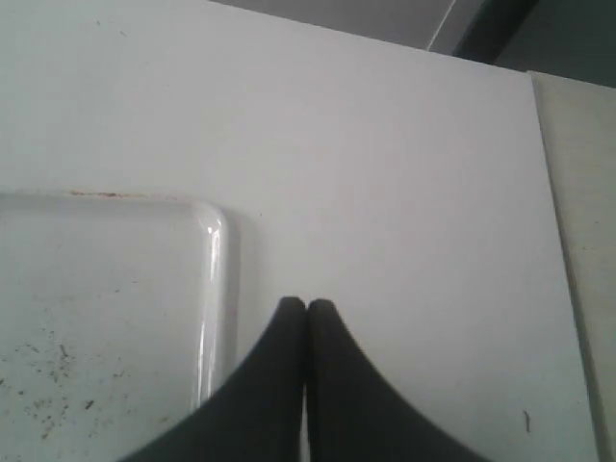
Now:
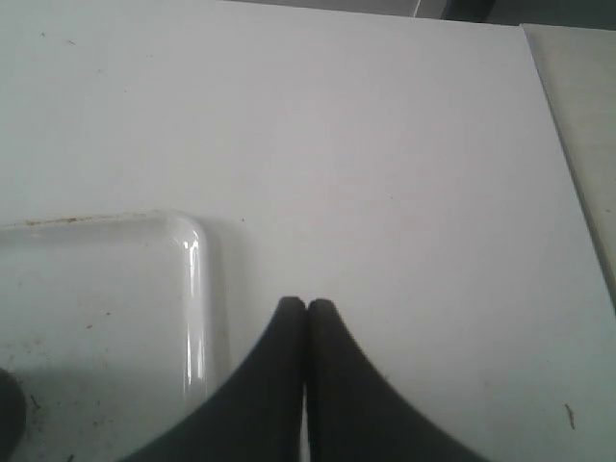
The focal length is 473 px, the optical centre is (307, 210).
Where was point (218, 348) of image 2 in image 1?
[228, 325]
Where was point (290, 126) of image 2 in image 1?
[311, 136]
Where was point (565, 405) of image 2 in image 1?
[524, 411]
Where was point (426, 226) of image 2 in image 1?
[423, 241]
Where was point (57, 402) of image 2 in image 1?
[83, 353]
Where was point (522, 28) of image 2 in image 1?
[529, 75]
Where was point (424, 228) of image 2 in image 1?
[421, 243]
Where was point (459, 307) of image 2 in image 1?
[444, 316]
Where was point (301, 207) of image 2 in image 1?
[314, 210]
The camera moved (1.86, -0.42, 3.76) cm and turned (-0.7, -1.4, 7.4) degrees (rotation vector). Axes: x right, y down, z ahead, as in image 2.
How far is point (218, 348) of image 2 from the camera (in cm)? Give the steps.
Same point in image 1: (228, 325)
Lens distortion: small
Corrected for the turn = (228, 325) rotated by (0.7, 1.4, -7.4) degrees = (255, 327)
Disparity in x = 255 - 218 = 37 px
Pixels from centre = 255 - 307 = -52 px
Depth = (focal length * move right - pixels from centre * move ahead) / disparity = (473 * 1.86 - (-52) * 3.76) / 37 = (879.78 - (-195.52)) / 37 = 1075.3 / 37 = 29.1 cm
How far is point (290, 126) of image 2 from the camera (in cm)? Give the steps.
Same point in image 1: (311, 136)
Lens distortion: small
Corrected for the turn = (311, 136) rotated by (0.7, 1.4, -7.4) degrees = (313, 129)
Disparity in x = 313 - 290 = 23 px
Pixels from centre = 313 - 307 = 6 px
Depth = (focal length * move right - pixels from centre * move ahead) / disparity = (473 * 1.86 - 6 * 3.76) / 23 = (879.78 - 22.56) / 23 = 857.22 / 23 = 37.3 cm
